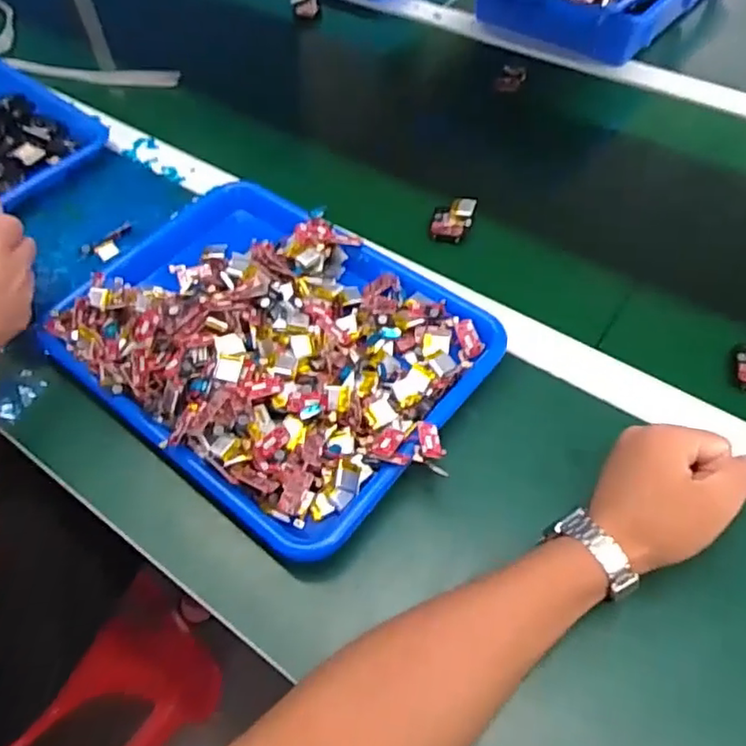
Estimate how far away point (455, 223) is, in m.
0.61
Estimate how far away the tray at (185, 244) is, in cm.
51.1
